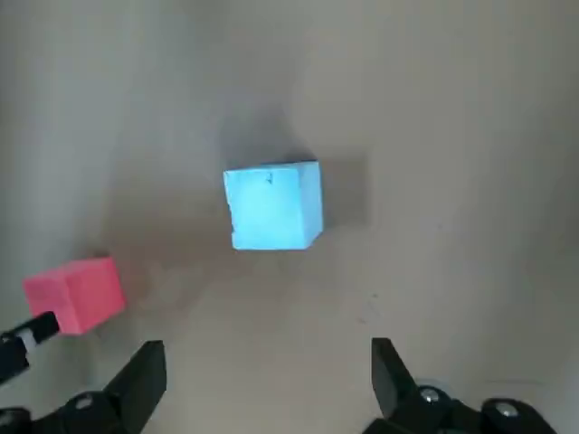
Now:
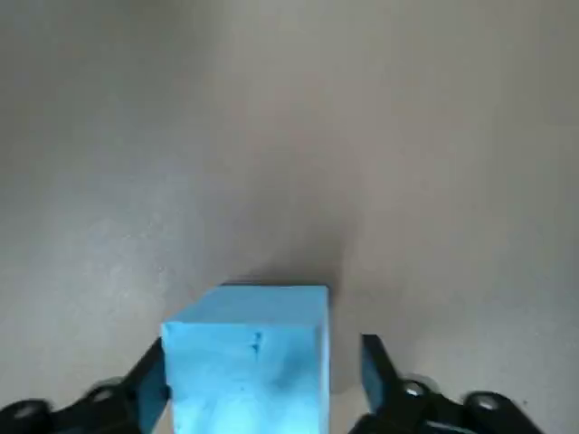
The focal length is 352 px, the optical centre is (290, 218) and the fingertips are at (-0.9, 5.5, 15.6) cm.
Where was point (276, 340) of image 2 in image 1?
[279, 177]
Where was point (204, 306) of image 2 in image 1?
[245, 169]
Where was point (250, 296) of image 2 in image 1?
[271, 166]
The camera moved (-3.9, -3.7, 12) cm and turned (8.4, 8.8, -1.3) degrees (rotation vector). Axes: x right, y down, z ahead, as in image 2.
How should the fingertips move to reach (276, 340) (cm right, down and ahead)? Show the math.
Same point in image 1: (279, 177)
Lens distortion: small
With the camera's turn undone = (279, 177) rotated by (-8.4, -8.8, 1.3) degrees = (225, 228)
Parallax in y = 228 - 340 = -112 px
Pixels from centre = 228 - 218 = 10 px
Depth = (focal length · move down - pixels from centre · move ahead) / parallax = (352 · (-3.7) - 10 · 12) / (-112) = (-1302.4 - 120) / (-112) = -1422.4 / (-112) = 12.7 cm
Right of the camera = (x - centre x) · depth / focal length = (276 - 290) · 12.7 / 352 = -0.5 cm
Down from the camera = (y - centre y) · depth / focal length = (340 - 218) · 12.7 / 352 = 4.4 cm
Offset = (right, down, depth) - fingertips = (-0.5, 4.4, 12.7) - (-0.9, 5.5, 15.6) = (0.4, -1.1, -2.9) cm
Between the fingers? maybe
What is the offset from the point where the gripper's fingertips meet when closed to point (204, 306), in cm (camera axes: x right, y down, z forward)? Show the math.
Same point in image 1: (245, 169)
Lens distortion: small
With the camera's turn undone = (245, 169) rotated by (-8.4, -8.8, 1.3) degrees = (190, 219)
Parallax in y = 219 - 306 = -87 px
Pixels from centre = 219 - 218 = 1 px
Depth = (focal length · move down - pixels from centre · move ahead) / parallax = (352 · (-3.7) - 1 · 12) / (-87) = (-1302.4 - 12) / (-87) = -1314.4 / (-87) = 15.1 cm
Right of the camera = (x - centre x) · depth / focal length = (204 - 290) · 15.1 / 352 = -3.7 cm
Down from the camera = (y - centre y) · depth / focal length = (306 - 218) · 15.1 / 352 = 3.8 cm
Offset = (right, down, depth) - fingertips = (-3.7, 3.8, 15.1) - (-0.9, 5.5, 15.6) = (-2.8, -1.7, -0.5) cm
Between the fingers? maybe
